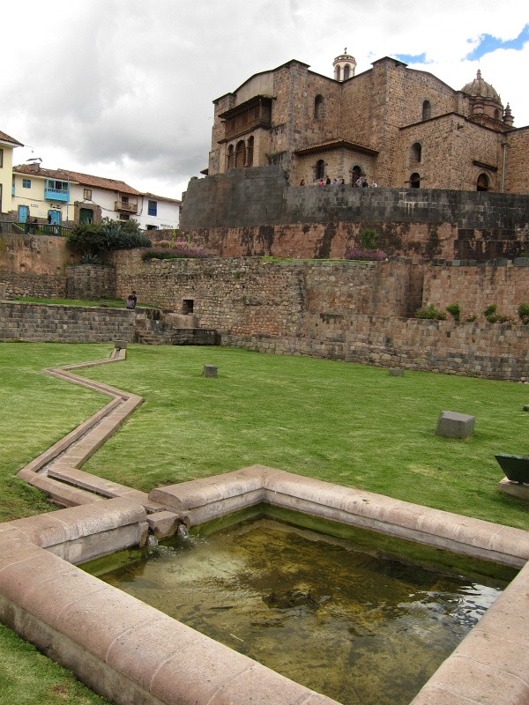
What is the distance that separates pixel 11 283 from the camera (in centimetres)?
2867

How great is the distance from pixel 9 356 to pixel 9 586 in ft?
40.7

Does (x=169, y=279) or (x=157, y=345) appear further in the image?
(x=169, y=279)

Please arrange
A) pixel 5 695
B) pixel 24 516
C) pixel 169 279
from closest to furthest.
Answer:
pixel 5 695 → pixel 24 516 → pixel 169 279

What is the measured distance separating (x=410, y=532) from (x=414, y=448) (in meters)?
2.93

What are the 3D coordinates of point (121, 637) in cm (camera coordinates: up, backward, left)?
(-130, -266, 65)

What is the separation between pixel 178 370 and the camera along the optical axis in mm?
14039

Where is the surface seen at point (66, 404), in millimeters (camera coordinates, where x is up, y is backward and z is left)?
(-792, -8852, 2990)

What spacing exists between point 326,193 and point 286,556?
24.0m

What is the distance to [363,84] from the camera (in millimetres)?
35094

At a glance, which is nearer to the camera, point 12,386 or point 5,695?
point 5,695

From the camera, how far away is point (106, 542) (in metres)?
4.10

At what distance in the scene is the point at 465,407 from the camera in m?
10.9

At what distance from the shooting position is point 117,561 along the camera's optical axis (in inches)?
160

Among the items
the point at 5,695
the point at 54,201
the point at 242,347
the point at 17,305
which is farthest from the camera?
the point at 54,201

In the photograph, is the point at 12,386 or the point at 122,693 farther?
the point at 12,386

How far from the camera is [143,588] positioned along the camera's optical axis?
3701 millimetres

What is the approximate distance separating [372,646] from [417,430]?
221 inches

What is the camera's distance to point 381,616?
3490 millimetres

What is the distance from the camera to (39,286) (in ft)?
97.3

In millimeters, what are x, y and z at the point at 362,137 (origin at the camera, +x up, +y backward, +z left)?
(12978, -35281, -5919)

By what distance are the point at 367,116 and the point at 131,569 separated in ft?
116

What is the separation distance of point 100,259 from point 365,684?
1239 inches
